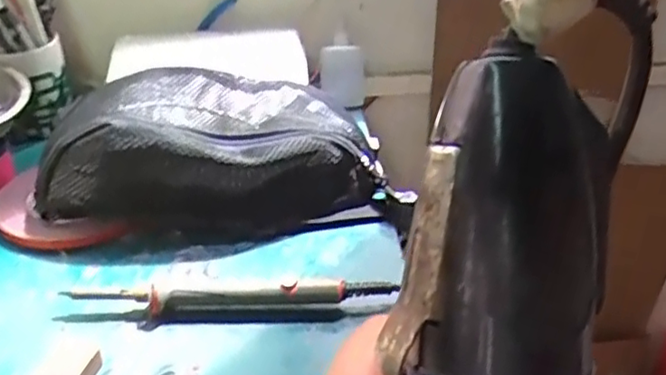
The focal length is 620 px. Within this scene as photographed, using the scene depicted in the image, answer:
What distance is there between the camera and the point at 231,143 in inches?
19.70

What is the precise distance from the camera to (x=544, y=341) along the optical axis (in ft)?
0.40

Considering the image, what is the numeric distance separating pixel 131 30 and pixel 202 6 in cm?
9.6

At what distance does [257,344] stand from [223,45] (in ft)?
1.14

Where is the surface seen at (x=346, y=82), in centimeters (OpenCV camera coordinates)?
(1.4, -11.3, 67.3)

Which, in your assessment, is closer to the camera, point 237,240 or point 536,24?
point 536,24

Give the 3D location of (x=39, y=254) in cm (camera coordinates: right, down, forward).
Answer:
(-23.2, 5.3, 49.1)

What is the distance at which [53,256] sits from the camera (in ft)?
1.61

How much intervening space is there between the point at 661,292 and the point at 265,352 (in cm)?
70.2

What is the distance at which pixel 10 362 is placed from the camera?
1.326ft

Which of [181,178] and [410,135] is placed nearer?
[181,178]

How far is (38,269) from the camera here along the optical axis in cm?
47.9

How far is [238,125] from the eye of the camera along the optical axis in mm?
526

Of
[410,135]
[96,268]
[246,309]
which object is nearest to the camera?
[246,309]

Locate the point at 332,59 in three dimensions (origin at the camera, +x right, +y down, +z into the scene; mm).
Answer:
(0, -136, 662)

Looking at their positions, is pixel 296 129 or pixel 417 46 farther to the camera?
pixel 417 46

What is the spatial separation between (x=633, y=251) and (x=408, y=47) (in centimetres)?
43.6

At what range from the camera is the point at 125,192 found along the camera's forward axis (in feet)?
1.64

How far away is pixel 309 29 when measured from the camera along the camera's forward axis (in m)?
0.66

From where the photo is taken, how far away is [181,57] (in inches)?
25.24

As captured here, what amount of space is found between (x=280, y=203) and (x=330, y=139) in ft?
0.22

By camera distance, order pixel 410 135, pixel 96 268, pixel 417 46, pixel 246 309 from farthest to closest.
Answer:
pixel 410 135 > pixel 417 46 > pixel 96 268 > pixel 246 309

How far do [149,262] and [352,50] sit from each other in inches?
12.08
